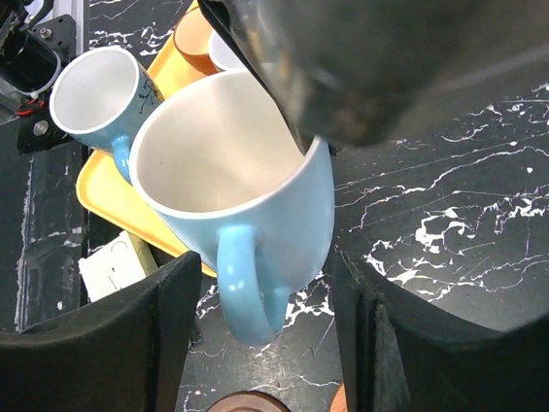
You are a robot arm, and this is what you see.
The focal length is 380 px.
1. Estimate how far from the lens point [437, 388] is. [mm] Leave out the unit.
54
2. Which is farther out, point [457, 276] or point [455, 336]?
point [457, 276]
3. Estimate the camera's range to point [147, 42]. [mm] Leave out the unit.
470
